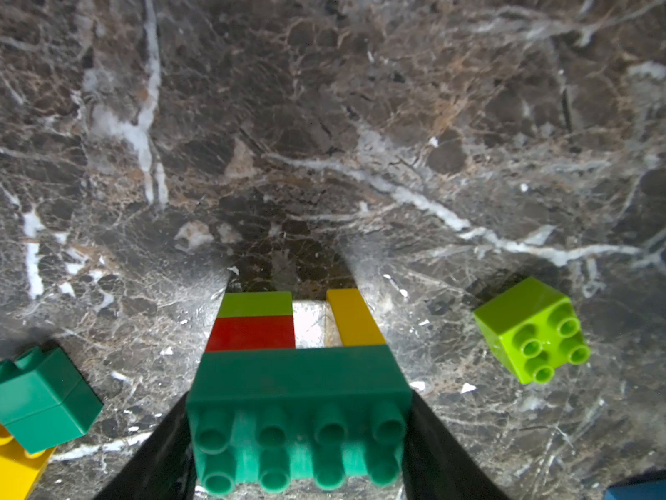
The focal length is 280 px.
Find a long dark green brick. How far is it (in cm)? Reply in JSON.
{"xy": [298, 376], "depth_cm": 8.3}
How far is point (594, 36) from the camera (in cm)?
10.5
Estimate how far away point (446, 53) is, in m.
0.105
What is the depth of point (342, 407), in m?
0.078
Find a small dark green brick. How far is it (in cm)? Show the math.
Location: (40, 398)
Edge pixels: (18, 358), (40, 411)
Size in the image = √((40 − 18)² + (411 − 358)²) = 57 px
Actual size ≈ 2.5 cm
Distance from the camera = focal length × actual size ÷ size in the image = 280 × 2.5 ÷ 57 = 12.3 cm
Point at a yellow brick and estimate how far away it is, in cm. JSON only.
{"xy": [0, 465], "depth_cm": 13.7}
